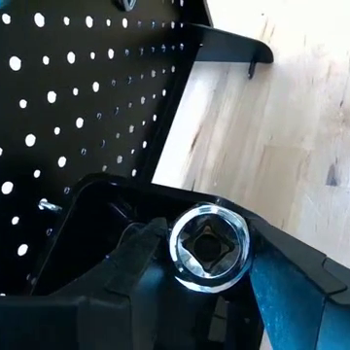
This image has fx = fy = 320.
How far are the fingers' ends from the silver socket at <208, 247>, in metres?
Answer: 0.009m
